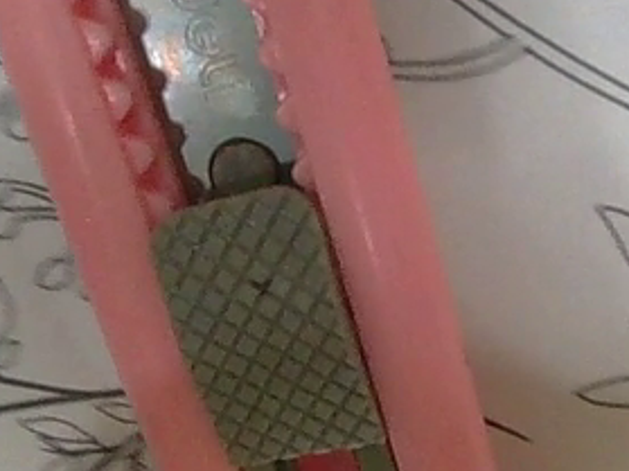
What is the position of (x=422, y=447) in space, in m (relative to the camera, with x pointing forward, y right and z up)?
(0.073, 0.009, -0.018)

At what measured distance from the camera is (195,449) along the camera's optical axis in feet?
0.252

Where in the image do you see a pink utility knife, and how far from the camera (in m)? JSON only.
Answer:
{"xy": [253, 269], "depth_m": 0.071}

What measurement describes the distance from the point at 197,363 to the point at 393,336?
17 millimetres

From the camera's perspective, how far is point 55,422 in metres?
0.087

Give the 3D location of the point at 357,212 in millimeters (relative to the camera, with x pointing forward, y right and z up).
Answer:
(69, 3, 2)

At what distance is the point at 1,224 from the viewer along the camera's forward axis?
81 millimetres

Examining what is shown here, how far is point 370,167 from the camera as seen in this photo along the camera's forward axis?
68mm

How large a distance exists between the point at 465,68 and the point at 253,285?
2.5 cm

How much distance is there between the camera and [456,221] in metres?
0.078

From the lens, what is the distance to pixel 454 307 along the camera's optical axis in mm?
80

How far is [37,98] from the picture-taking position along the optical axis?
71 mm

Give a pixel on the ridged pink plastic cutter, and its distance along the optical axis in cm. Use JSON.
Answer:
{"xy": [233, 89], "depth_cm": 7.5}

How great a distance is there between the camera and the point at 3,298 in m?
0.084

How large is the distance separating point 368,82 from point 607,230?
0.027m
